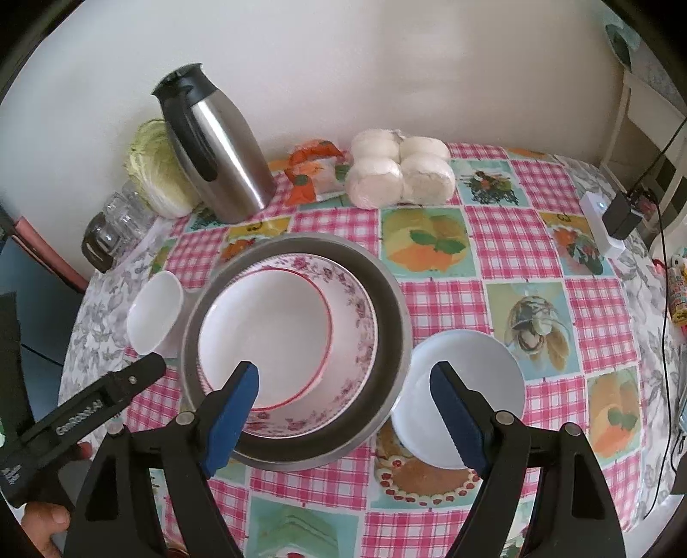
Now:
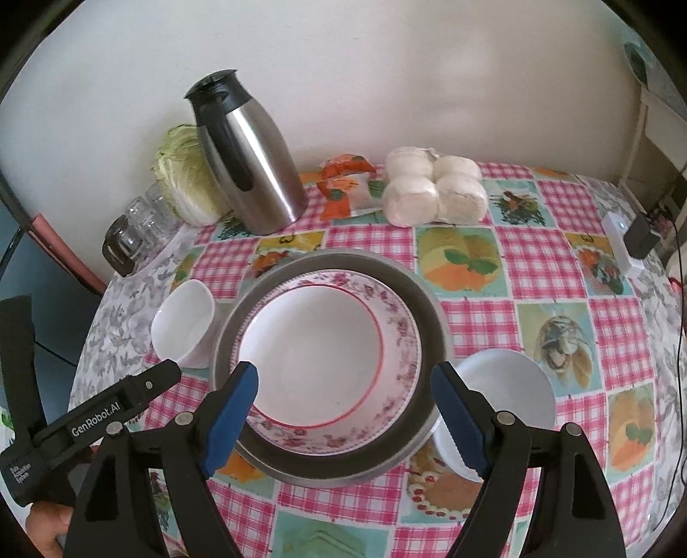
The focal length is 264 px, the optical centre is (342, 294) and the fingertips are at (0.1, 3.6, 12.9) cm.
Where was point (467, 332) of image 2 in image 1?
[433, 313]
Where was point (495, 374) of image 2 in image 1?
[461, 356]
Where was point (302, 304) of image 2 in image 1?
[260, 289]
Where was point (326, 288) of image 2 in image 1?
[283, 272]
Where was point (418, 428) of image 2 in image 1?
[377, 410]
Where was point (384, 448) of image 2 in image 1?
[344, 430]
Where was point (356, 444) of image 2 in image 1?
[314, 427]
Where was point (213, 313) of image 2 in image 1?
[181, 303]
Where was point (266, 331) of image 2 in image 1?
[226, 317]
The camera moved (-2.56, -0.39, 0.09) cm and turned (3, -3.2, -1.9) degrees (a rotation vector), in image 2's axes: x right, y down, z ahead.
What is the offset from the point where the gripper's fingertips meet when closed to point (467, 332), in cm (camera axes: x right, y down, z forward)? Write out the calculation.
Same point in image 1: (433, 313)
Lens distortion: too large to triangulate
Depth ≈ 26.3 cm
Right of the camera ≈ 13.7 cm
Down from the camera ≈ 4.1 cm
From the fingertips = (right, down, depth) - fingertips = (13.7, 4.1, 26.3) - (0.1, 3.6, 12.9) = (13.6, 0.5, 13.4) cm
Is that point where the fingertips would close? no
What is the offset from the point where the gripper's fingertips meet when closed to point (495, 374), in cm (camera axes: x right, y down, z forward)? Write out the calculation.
Same point in image 1: (461, 356)
Lens distortion: too large to triangulate
Depth ≈ 20.0 cm
Right of the camera ≈ 13.7 cm
Down from the camera ≈ 7.1 cm
From the fingertips = (right, down, depth) - fingertips = (13.7, 7.1, 20.0) - (0.1, 3.6, 12.9) = (13.6, 3.5, 7.1) cm
Is that point where the fingertips would close? no
